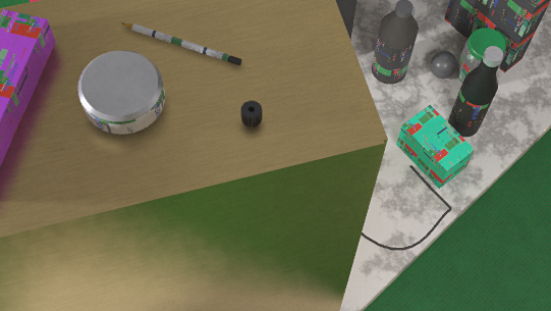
less depth (the bottle seen at (395,44) vs the can seen at (121,92)) = can
less depth (the pen seen at (183,43) vs the spot at (526,123)) = pen seen at (183,43)
less depth (the spot at (190,63) vs the spot at (444,126)) = spot at (190,63)
less depth (the spot at (453,257) vs the spot at (191,2)) = spot at (191,2)
less depth (the spot at (269,309) vs the spot at (246,251)) = spot at (246,251)
Distance (the pen seen at (183,43), the bottle seen at (395,44)) (centimeters) = 66.9
measured distance the can seen at (121,92) to the spot at (269,309) (centimeters) = 54.2
